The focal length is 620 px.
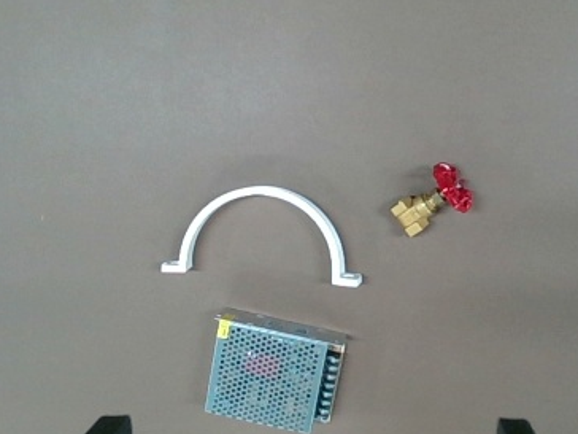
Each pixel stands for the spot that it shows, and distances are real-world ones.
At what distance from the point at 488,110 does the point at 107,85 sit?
1.243ft

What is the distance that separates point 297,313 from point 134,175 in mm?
218

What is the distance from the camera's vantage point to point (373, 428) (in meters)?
0.638

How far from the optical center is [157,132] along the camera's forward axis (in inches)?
25.03

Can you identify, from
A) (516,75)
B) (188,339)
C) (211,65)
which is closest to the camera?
(516,75)

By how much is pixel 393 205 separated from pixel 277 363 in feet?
0.633

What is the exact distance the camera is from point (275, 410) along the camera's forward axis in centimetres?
61.9

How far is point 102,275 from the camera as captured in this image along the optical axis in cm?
66.6

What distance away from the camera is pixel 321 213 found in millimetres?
613

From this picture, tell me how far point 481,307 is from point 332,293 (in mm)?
151

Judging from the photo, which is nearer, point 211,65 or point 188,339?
point 211,65

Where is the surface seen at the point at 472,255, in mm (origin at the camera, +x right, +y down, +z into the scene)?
(182, 38, 597)

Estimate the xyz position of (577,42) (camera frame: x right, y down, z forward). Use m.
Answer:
(0.271, -0.165, 0.554)

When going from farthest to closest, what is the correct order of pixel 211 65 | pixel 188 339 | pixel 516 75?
pixel 188 339
pixel 211 65
pixel 516 75

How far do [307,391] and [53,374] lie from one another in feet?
0.930

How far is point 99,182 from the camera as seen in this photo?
2.143ft

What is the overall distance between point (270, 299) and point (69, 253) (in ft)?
0.715

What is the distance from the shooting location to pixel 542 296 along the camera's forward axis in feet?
1.936

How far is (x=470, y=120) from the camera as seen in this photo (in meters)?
0.581

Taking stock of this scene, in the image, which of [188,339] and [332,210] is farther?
[188,339]

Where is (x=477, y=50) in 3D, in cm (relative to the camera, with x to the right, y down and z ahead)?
(17.9, -15.9, 57.1)

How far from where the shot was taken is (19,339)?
691 mm

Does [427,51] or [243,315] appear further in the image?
[243,315]
